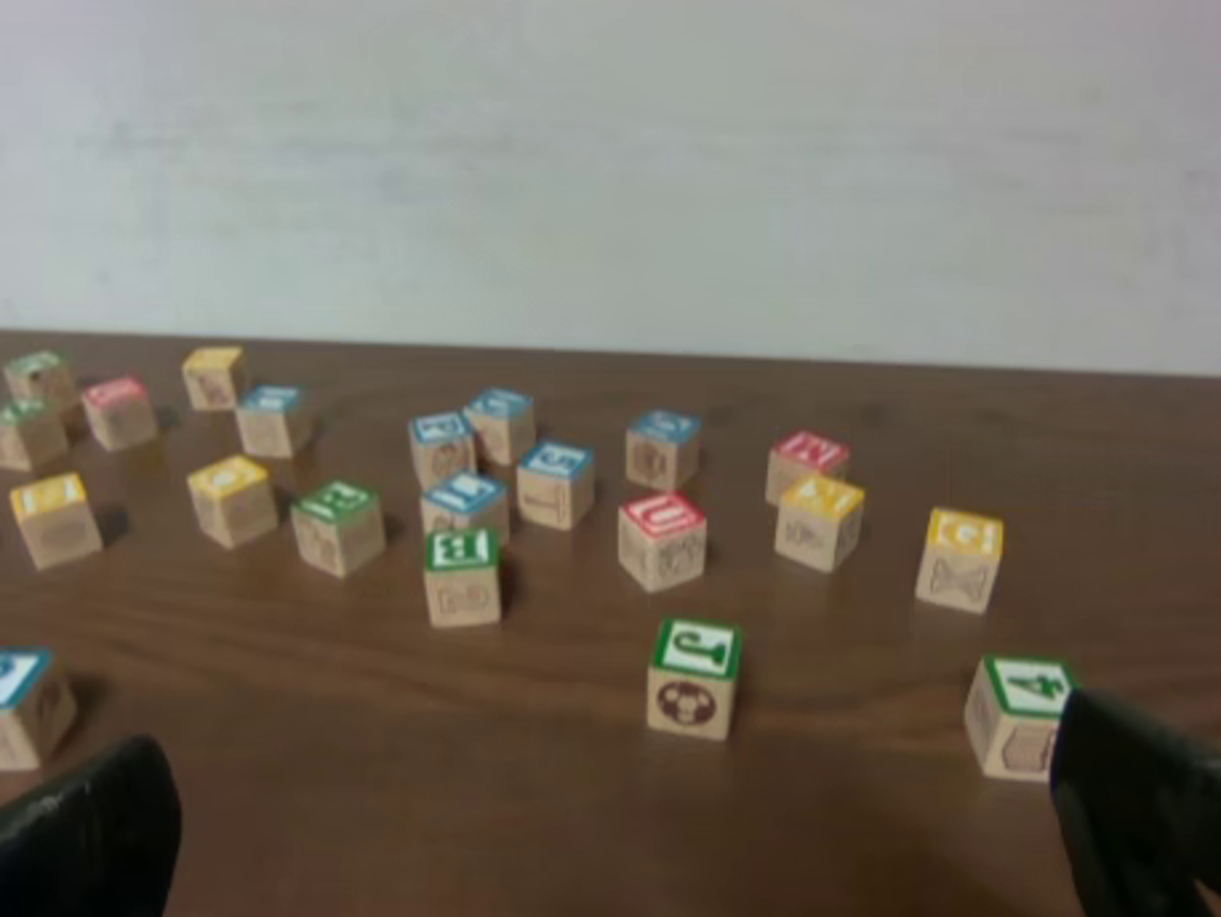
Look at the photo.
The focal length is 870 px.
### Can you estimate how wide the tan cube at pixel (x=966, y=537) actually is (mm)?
29 millimetres

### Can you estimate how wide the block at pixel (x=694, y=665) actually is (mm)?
30 millimetres

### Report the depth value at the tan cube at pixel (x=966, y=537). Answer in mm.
373 millimetres

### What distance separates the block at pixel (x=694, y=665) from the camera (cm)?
30.8 centimetres

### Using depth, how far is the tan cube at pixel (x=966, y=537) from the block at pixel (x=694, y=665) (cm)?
14.8 centimetres

